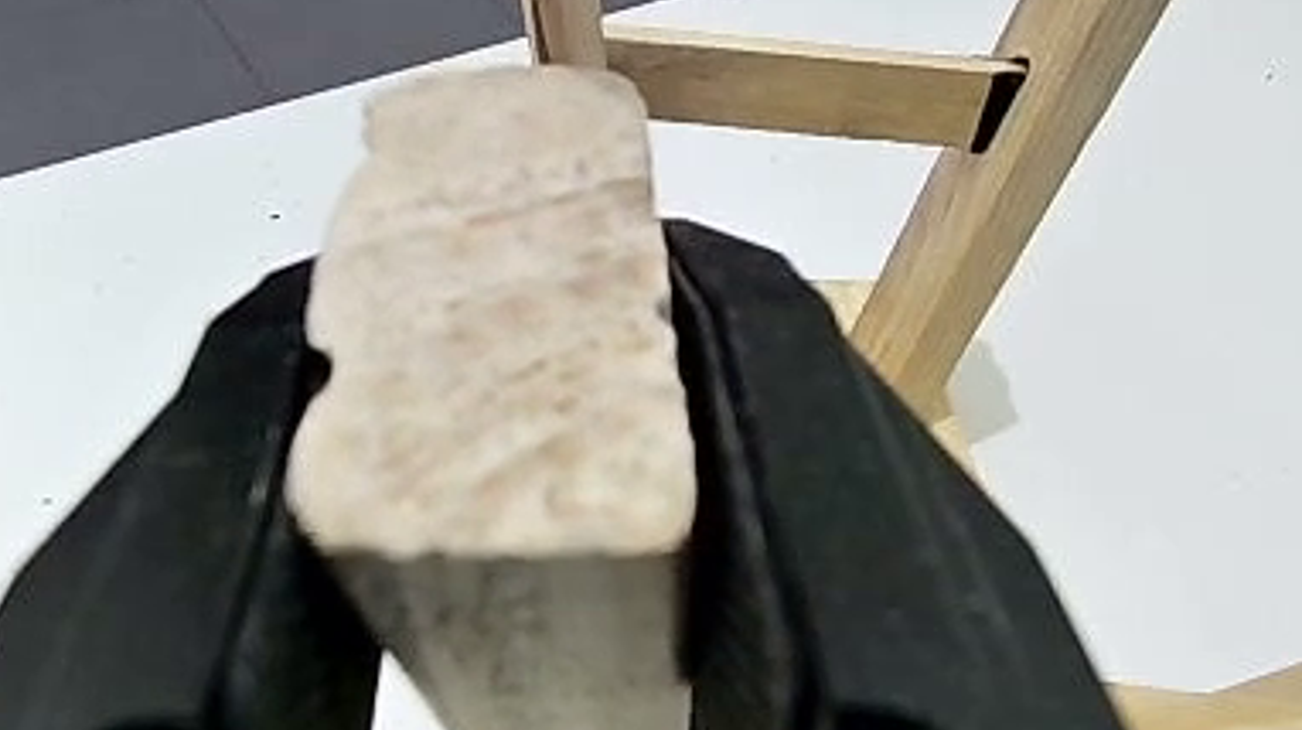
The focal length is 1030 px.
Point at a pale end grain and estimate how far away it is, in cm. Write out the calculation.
Pixel: (485, 370)
Edge pixels: (308, 312), (666, 312)
Size in the image = 666 - 308 = 358 px
Actual size ≈ 2.4 cm
Depth = focal length × actual size / size in the image = 1030 × 2.4 / 358 = 6.9 cm
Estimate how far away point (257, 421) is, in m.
0.064
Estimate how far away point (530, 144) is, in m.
0.079
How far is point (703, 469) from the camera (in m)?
0.063
